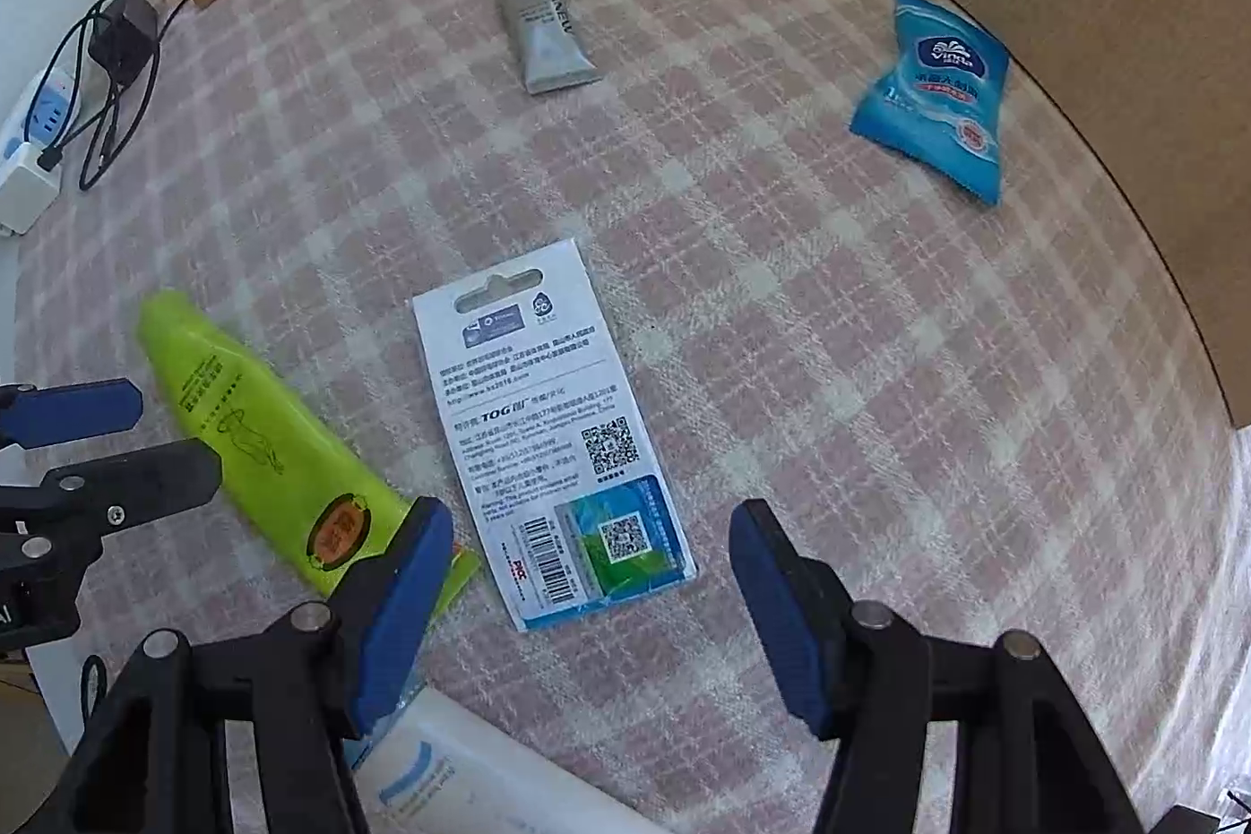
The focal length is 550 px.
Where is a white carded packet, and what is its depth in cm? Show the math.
Pixel: (553, 430)
Edge pixels: (457, 472), (638, 406)
Size in pixels = sqrt((638 - 457)^2 + (472 - 406)^2) = 193 px
Actual size: about 5.7 cm
Distance from the camera = focal length * actual size / size in pixels = 550 * 5.7 / 193 = 16.2 cm
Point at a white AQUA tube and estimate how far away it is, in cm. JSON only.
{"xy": [534, 833], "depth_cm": 12.8}
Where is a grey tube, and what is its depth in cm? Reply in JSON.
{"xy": [542, 22], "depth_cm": 19.9}
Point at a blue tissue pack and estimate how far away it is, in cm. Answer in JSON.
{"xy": [936, 97], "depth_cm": 17.4}
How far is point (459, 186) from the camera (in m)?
0.18
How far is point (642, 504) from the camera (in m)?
0.15
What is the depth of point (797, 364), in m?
0.16
